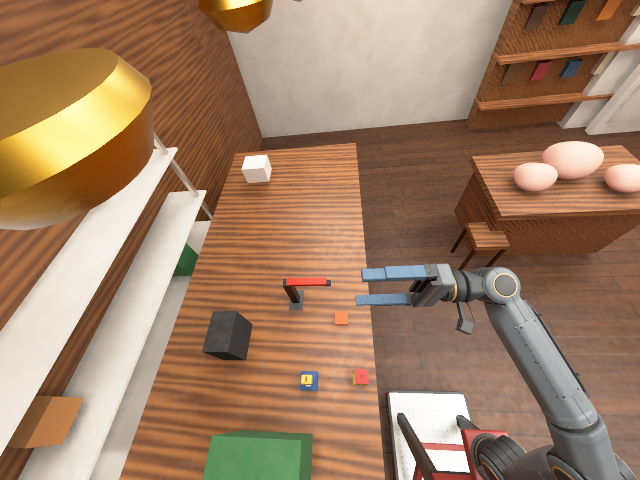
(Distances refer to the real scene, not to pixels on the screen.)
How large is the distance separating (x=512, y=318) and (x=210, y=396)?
1.322 m

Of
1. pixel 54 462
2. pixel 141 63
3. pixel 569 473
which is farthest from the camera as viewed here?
pixel 141 63

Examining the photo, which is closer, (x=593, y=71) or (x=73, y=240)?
(x=73, y=240)

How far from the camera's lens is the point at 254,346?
1318 millimetres

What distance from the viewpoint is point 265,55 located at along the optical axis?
316.4 centimetres

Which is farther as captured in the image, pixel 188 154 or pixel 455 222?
pixel 455 222

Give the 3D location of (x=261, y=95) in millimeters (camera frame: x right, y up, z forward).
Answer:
(-851, 2103, 3573)

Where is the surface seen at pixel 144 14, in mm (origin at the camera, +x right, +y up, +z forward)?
(-1234, 1586, 1726)

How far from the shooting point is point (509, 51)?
2765 millimetres

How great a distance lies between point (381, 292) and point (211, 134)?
2.348 m

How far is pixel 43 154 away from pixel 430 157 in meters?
3.746

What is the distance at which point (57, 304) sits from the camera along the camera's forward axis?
99.3cm

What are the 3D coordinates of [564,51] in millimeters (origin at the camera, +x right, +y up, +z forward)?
(2670, 2058, 2681)

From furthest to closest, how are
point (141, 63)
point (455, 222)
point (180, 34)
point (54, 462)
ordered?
point (455, 222)
point (180, 34)
point (141, 63)
point (54, 462)

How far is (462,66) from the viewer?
3.198 meters

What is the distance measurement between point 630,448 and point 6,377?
3.298m

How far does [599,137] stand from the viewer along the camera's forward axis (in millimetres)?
3205

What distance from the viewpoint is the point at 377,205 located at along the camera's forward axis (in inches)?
118.09

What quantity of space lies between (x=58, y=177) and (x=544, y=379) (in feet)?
2.700

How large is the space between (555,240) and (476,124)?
2.108 metres

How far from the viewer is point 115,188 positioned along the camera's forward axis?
0.363 m

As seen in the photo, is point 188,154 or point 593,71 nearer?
point 188,154

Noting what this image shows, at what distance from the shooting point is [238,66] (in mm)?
3273
